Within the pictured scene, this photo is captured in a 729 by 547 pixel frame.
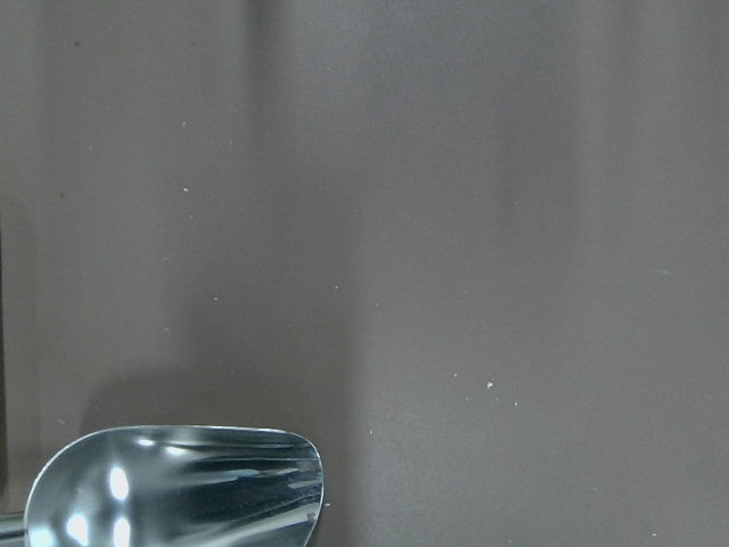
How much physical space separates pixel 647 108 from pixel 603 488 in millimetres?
209

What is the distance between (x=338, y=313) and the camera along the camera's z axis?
0.300 meters

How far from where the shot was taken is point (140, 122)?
304 mm

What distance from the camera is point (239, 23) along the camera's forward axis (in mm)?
297

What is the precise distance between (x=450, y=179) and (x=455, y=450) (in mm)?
152

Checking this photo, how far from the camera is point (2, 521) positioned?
275 millimetres

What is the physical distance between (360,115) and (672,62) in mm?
169

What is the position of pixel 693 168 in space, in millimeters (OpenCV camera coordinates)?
(176, -56, 282)

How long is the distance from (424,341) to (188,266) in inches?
5.60

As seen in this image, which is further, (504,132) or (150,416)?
(150,416)

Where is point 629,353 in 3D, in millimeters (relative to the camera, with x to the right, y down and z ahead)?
(144, 45, 289)

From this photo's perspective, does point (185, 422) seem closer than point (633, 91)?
No

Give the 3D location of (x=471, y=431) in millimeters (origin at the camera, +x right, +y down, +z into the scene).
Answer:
(59, 90, 297)

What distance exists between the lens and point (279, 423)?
30.5 centimetres

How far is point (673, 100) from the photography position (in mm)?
281

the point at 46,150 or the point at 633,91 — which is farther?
the point at 46,150

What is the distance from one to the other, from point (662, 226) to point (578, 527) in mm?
173

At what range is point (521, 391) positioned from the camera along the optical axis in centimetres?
29.4

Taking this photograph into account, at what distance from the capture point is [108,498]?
28.2 cm

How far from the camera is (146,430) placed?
0.918 ft

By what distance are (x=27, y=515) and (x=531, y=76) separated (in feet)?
1.132
